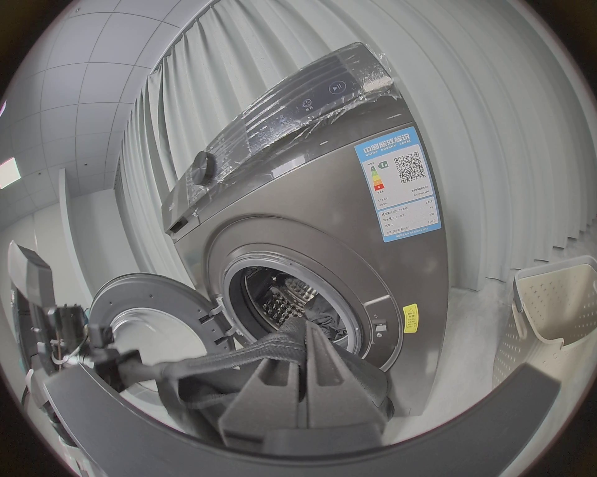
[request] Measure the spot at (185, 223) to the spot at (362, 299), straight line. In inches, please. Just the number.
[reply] 15.9
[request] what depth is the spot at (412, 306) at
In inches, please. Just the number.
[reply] 7.0
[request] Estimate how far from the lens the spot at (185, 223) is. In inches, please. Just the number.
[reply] 13.2
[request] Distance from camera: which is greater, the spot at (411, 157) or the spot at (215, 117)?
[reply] spot at (215, 117)
